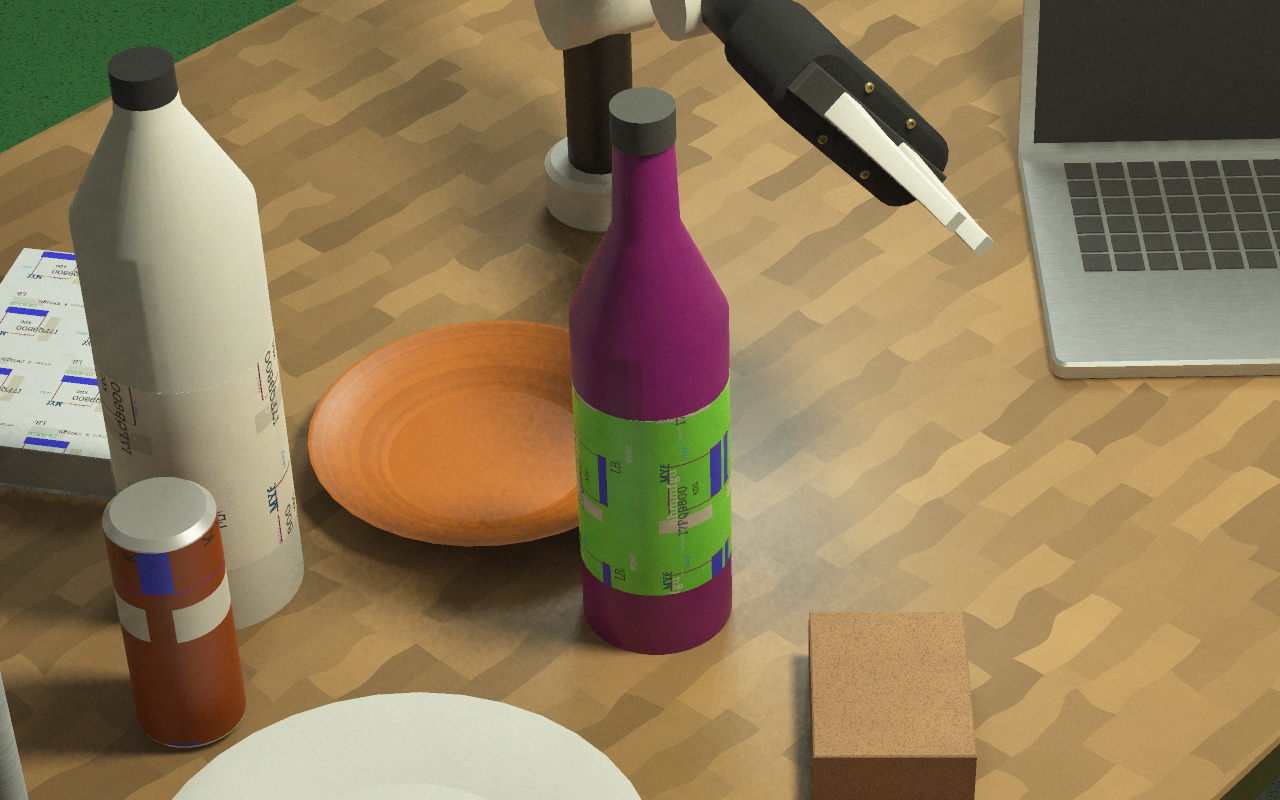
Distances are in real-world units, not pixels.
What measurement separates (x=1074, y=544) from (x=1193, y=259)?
0.252m

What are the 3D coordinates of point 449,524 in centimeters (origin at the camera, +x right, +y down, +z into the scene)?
(-10.0, 6.5, 154.7)

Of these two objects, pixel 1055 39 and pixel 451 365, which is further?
pixel 1055 39

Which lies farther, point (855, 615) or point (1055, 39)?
point (1055, 39)

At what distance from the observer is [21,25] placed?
341.7 centimetres

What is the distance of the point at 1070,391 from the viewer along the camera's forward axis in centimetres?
163.5

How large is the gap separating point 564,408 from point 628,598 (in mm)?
198

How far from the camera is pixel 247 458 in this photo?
1.442 m

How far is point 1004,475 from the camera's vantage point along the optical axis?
62.18 inches

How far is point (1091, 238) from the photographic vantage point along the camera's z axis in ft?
5.664

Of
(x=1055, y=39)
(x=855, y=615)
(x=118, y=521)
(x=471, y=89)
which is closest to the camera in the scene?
(x=118, y=521)

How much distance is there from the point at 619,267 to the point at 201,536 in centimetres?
22.9

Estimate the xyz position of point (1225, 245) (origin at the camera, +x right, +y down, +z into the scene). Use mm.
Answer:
(341, -90, 1717)

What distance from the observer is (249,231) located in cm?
138.1

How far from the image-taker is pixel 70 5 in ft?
11.319

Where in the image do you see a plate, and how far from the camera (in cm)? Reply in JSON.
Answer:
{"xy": [455, 435], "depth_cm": 161.2}

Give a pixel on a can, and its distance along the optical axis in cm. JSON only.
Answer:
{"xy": [175, 611], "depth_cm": 137.4}

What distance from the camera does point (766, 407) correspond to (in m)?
1.631

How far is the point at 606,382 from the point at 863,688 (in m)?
0.193
